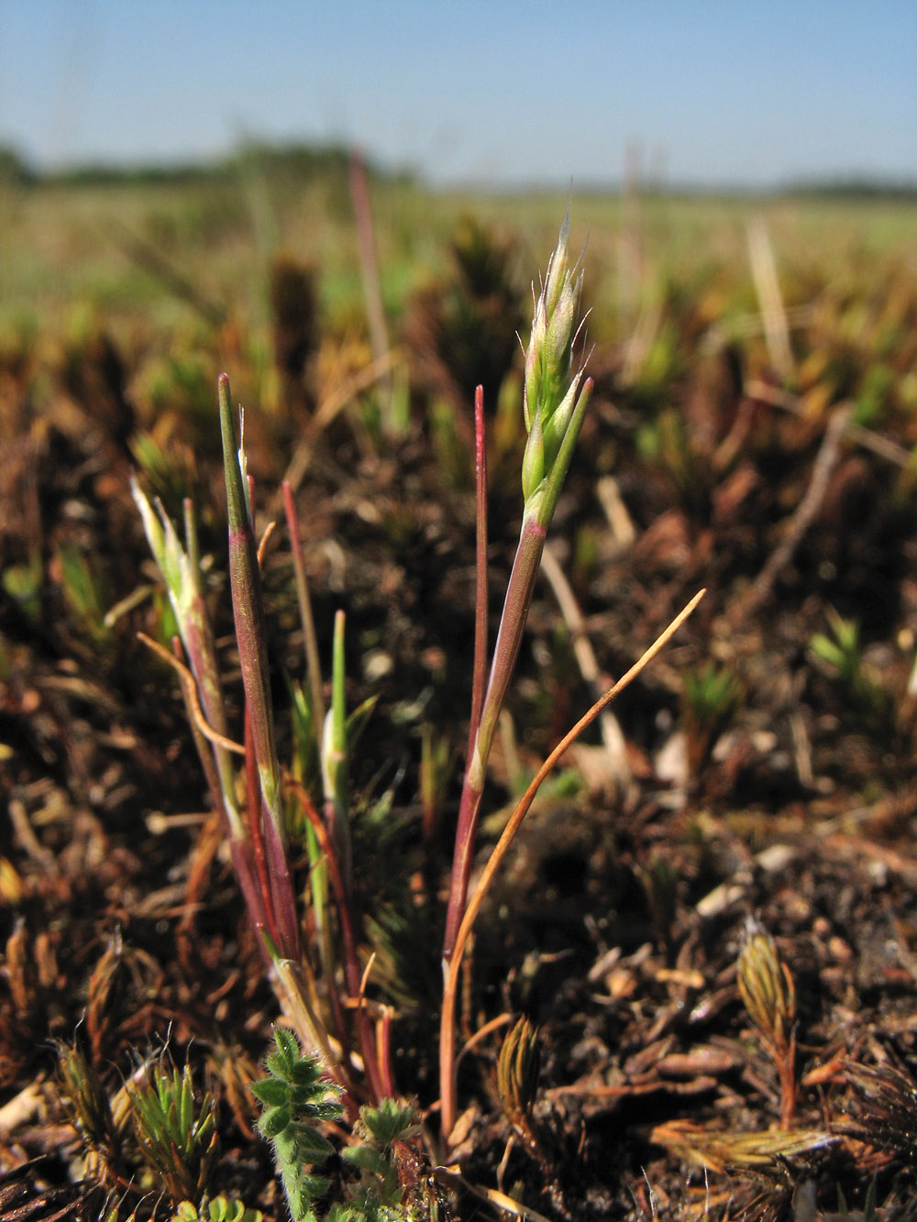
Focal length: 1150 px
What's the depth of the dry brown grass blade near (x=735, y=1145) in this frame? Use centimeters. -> roughly 6.4 cm
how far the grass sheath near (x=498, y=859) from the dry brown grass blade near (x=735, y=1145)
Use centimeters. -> roughly 2.4 cm
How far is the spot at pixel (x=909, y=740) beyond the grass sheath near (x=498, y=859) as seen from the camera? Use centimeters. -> roughly 3.2 cm
